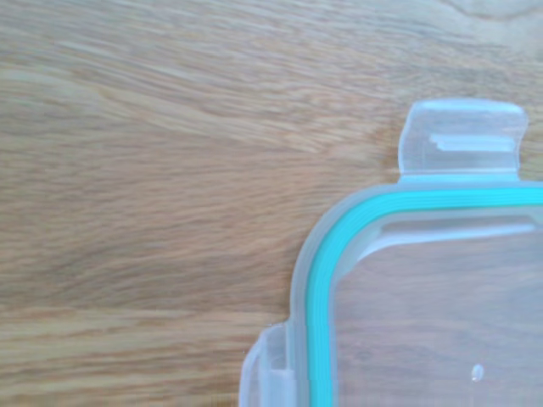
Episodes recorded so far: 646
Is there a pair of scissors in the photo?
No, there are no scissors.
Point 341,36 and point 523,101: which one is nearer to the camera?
point 341,36
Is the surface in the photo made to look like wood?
Yes, it has wood grain.
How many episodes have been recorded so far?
So far, 646 episodes have been recorded.
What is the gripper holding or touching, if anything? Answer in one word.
Nothing
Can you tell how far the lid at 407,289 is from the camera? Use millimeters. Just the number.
170
